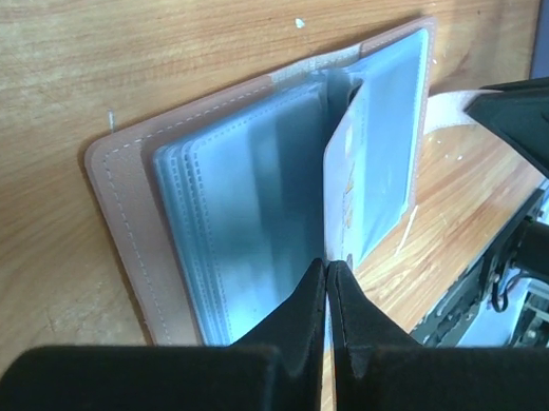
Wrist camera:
Checking: how far is the spot at pixel (493, 147) from my camera right now? No need to be exact. Write numbers in words. Thirty-five centimetres.
What distance is the spot at pixel (74, 229) from the camera at? No need to be exact. Write numbers in words. Eleven centimetres.
So how much further back is the spot at pixel (548, 73) than the spot at pixel (183, 234), then? No need to be exact. Write numbers in words. Twenty-one centimetres.
Would the spot at pixel (121, 190) be farther from the viewpoint than the spot at pixel (420, 315)? No.
Given 63 centimetres, is the spot at pixel (442, 131) nearer the camera than that? Yes.
Measure the straight-line distance from the spot at pixel (121, 190) to the spot at pixel (493, 147). No need to be exact. Write numbers in words. Thirty-two centimetres.
